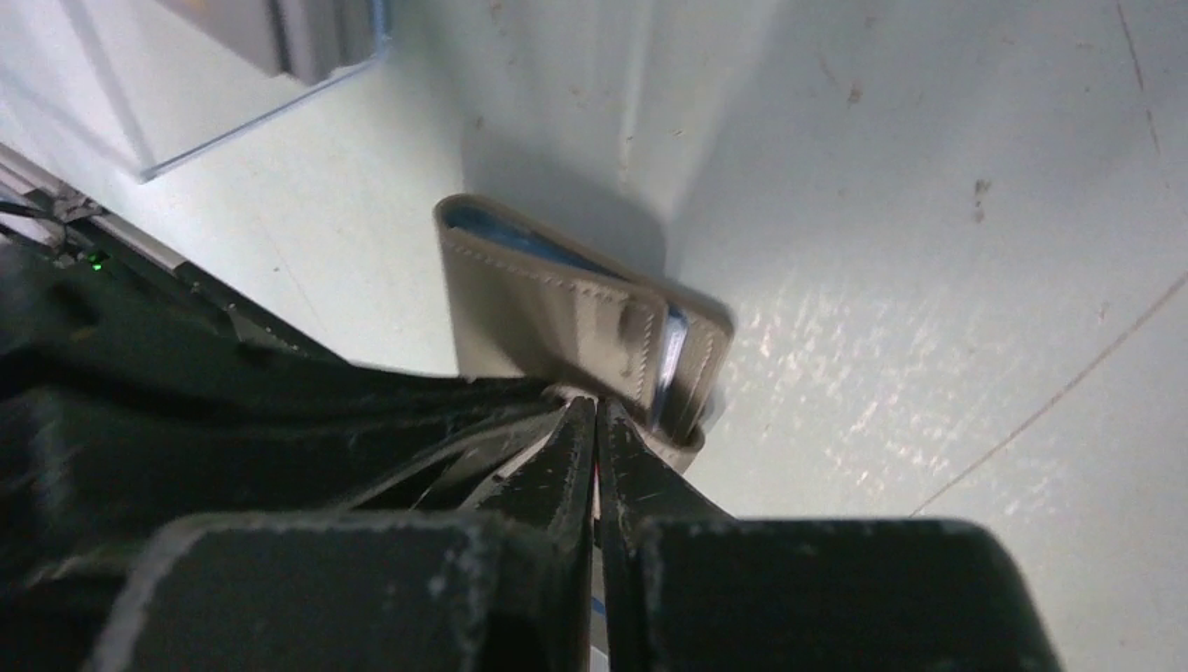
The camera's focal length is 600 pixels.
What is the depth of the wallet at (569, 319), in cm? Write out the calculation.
Physical size ~ 7.7 cm
Edges: (445, 276), (718, 371)
Apparent size = sqrt((718 - 445)**2 + (371 - 276)**2) = 289 px
Distance = focal length * physical size / apparent size = 600 * 7.7 / 289 = 16.0 cm
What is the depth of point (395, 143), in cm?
16.9
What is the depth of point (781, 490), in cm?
17.2
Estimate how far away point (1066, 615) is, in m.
0.142
